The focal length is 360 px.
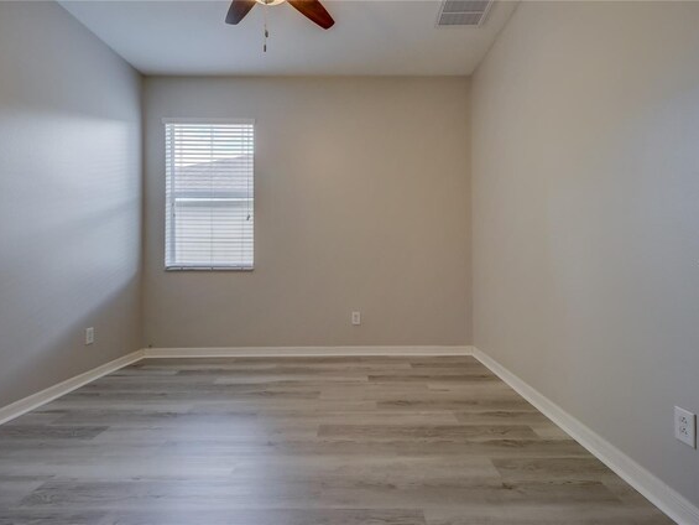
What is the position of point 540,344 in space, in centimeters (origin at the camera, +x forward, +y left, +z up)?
(224, -118, -51)

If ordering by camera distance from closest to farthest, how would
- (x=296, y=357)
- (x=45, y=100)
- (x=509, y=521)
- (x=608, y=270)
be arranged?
(x=509, y=521) → (x=608, y=270) → (x=45, y=100) → (x=296, y=357)

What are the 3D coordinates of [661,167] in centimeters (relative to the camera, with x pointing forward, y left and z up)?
(135, -116, 35)

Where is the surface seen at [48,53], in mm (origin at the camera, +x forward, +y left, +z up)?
(2338, 1985, 1376)

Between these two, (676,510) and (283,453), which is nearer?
(676,510)

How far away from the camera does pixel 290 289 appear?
135 inches

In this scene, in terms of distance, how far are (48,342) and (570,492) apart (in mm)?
3033

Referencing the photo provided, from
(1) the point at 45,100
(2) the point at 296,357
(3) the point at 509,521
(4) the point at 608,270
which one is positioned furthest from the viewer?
(2) the point at 296,357

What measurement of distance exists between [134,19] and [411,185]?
2.55m

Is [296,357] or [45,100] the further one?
[296,357]

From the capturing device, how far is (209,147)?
3426 mm

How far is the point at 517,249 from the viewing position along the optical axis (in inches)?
99.2

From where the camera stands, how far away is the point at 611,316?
1608 millimetres

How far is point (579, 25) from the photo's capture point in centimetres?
183

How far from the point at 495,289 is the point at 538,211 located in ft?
2.83

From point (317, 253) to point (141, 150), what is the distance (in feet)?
6.32

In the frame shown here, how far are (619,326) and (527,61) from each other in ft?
5.83

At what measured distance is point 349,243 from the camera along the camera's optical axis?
11.3ft

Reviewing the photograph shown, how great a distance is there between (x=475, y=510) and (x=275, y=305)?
8.08 feet

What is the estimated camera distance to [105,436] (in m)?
1.86

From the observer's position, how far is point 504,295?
276 cm

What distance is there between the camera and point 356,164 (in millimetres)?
3423
